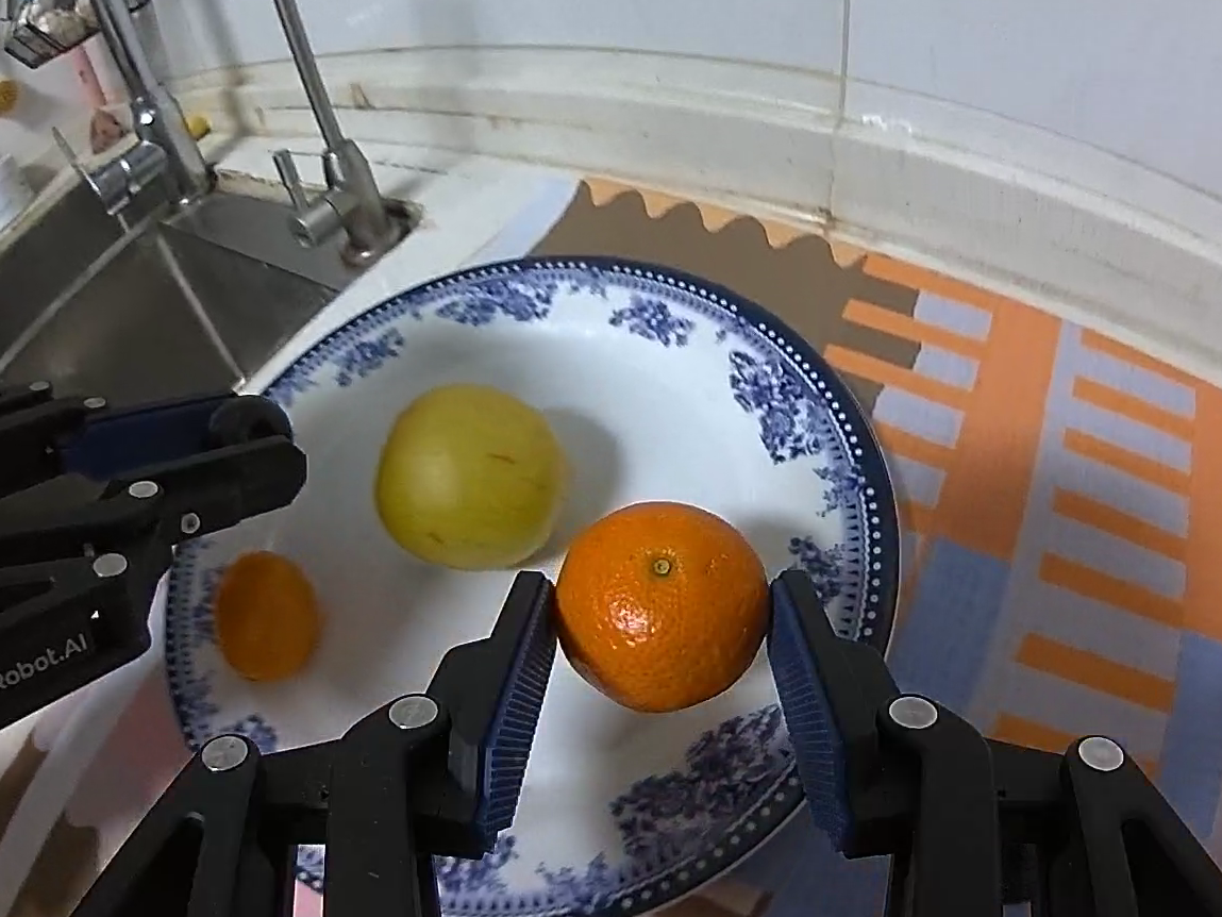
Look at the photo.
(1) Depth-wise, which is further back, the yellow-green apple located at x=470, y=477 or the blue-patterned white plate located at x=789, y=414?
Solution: blue-patterned white plate
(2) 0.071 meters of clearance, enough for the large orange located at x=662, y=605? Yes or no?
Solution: yes
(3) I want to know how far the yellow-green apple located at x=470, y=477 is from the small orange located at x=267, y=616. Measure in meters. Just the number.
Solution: 0.069
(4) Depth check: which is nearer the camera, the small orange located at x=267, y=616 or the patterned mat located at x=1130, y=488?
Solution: small orange
